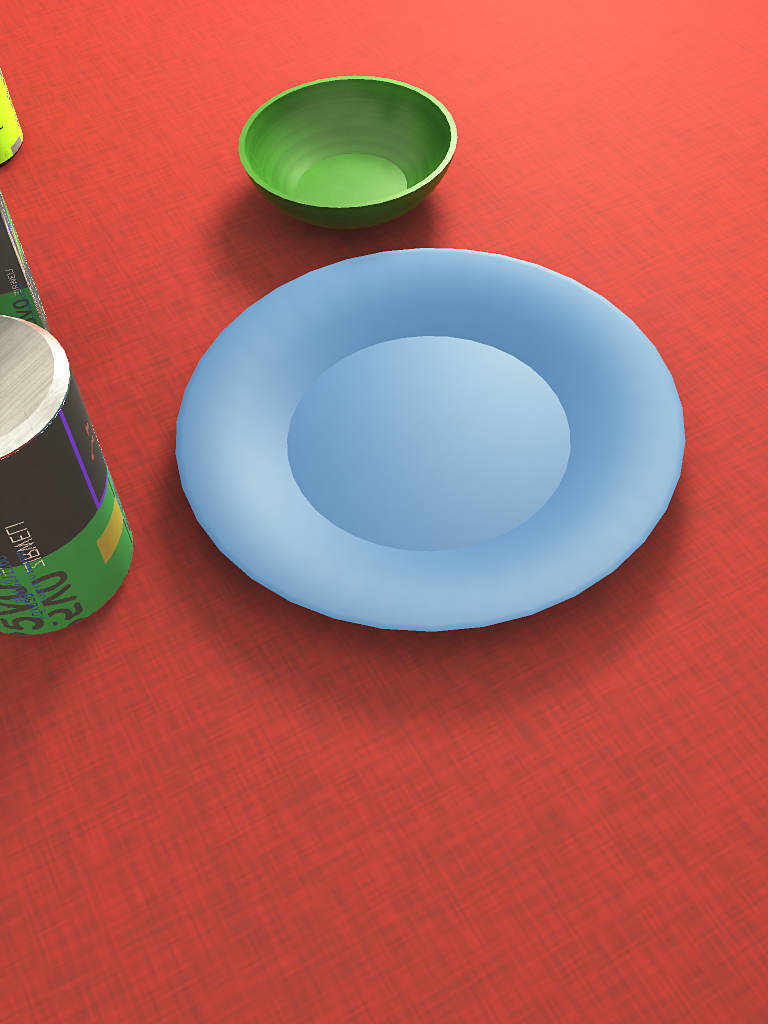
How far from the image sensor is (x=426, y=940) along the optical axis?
379 millimetres

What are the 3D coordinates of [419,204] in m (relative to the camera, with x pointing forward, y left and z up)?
(0.610, -0.019, 0.164)

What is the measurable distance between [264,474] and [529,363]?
0.14m

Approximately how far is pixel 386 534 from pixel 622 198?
252mm

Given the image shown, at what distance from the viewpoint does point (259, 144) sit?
60.8 cm

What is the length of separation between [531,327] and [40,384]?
9.50 inches

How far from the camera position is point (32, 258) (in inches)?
23.50

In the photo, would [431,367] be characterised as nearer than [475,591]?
No

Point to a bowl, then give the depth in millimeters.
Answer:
(348, 150), 633 millimeters

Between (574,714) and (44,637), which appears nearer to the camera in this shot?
(574,714)

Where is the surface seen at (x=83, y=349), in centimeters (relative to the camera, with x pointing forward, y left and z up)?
(55.4, 14.5, 7.9)

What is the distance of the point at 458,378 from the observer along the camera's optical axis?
0.53 meters

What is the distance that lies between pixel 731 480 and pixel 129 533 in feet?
0.83

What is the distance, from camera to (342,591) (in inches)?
17.55

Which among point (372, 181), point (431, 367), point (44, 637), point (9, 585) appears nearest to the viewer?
point (9, 585)

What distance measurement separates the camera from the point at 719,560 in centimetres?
46.5

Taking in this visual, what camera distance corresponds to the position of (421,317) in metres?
0.55

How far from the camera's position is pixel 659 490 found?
1.528 ft
